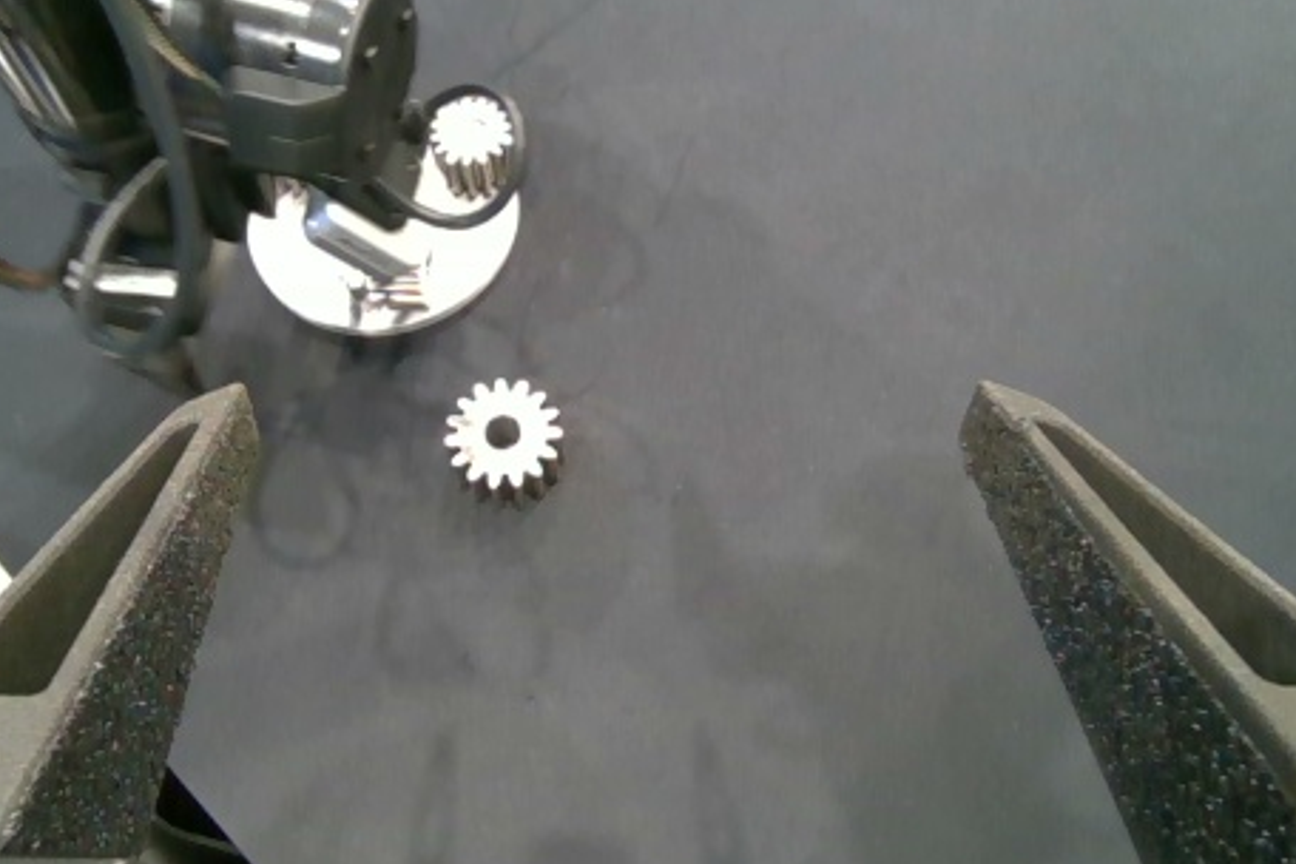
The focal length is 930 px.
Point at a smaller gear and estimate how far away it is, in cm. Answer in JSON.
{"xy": [501, 439], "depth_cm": 41.9}
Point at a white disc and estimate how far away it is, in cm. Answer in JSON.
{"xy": [314, 282], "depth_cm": 45.1}
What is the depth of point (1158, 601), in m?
0.086
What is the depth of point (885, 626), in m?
0.384
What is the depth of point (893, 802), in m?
0.361
